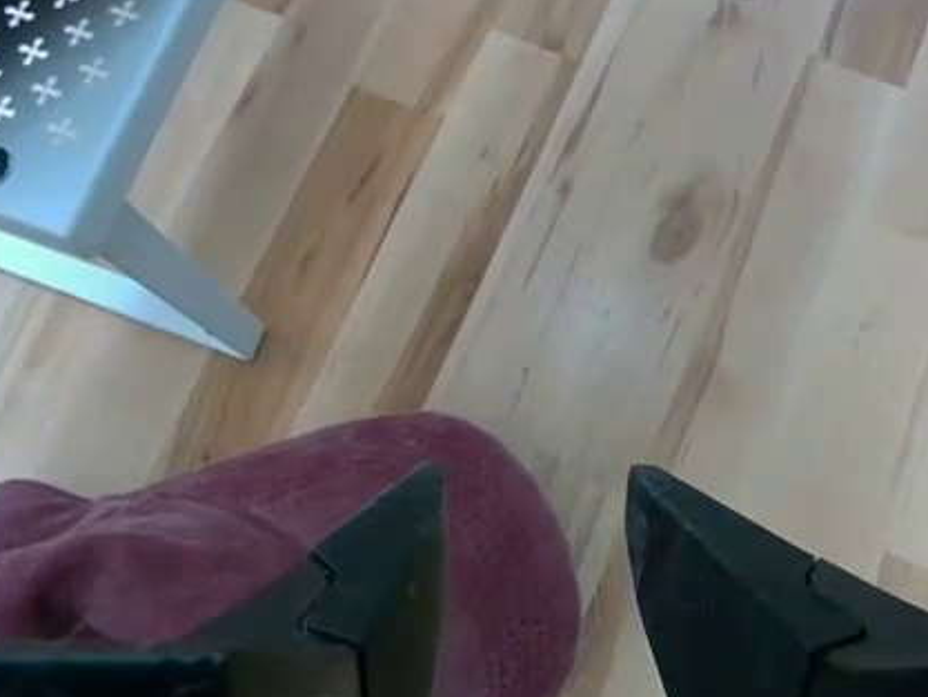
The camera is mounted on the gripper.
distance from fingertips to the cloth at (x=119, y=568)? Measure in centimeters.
My estimate: 14.7 cm.
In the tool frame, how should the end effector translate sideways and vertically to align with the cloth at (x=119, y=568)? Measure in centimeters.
Shift 11.0 cm to the left and 6.3 cm down.
